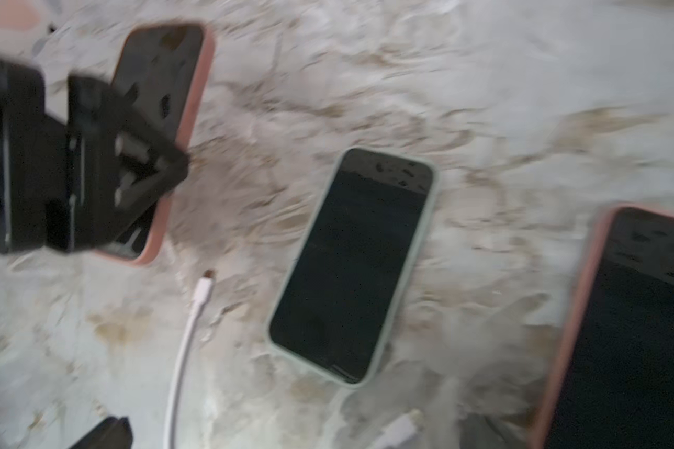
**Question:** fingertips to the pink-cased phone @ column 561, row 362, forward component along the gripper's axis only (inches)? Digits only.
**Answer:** 2.9

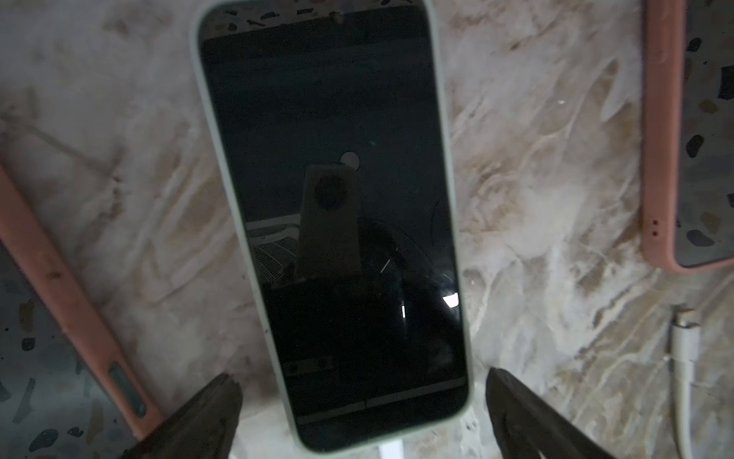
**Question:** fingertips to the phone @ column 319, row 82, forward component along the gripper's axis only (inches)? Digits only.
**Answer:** 1.1

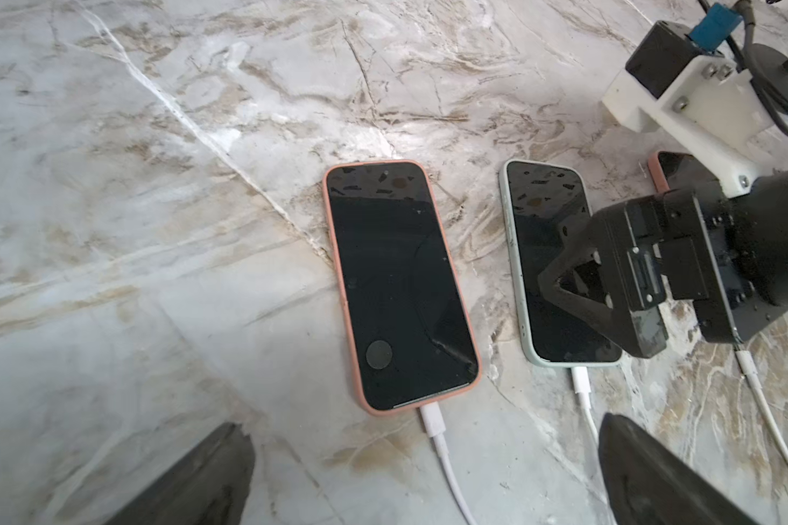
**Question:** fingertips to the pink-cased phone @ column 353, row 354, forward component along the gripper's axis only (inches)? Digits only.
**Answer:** 3.3

